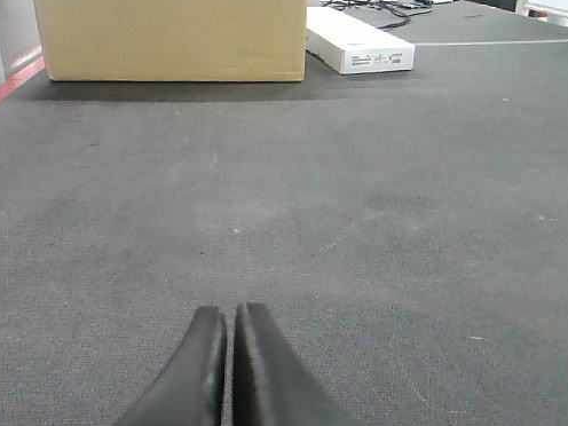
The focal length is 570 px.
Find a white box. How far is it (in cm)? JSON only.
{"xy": [354, 48], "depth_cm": 101.2}
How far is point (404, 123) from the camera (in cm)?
76.4
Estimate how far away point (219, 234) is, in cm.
49.1
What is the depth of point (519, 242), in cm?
47.0
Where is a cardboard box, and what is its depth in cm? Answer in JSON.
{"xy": [123, 15], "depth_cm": 92.8}
